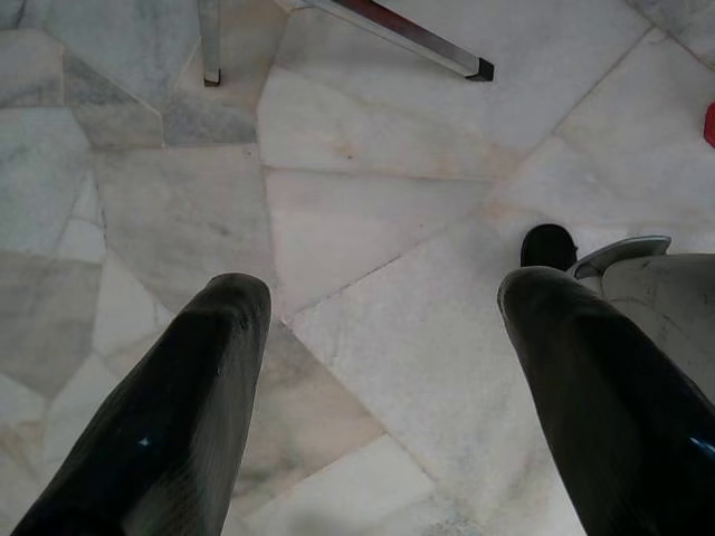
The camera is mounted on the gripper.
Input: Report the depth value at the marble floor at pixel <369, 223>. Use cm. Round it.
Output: Looks like 66 centimeters.
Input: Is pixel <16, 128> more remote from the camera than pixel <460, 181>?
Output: Yes.
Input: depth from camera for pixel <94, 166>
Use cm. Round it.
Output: 75 centimeters or so.
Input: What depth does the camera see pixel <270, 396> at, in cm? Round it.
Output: Roughly 72 centimeters from the viewpoint.
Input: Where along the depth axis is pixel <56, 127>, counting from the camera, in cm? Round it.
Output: The camera is 76 centimeters from pixel <56, 127>.
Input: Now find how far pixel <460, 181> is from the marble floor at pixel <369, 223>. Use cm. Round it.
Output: 14 centimeters
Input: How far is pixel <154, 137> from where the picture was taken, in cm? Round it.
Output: It's about 72 centimeters away.
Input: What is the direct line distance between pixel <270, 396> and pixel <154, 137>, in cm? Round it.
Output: The distance is about 45 centimeters.
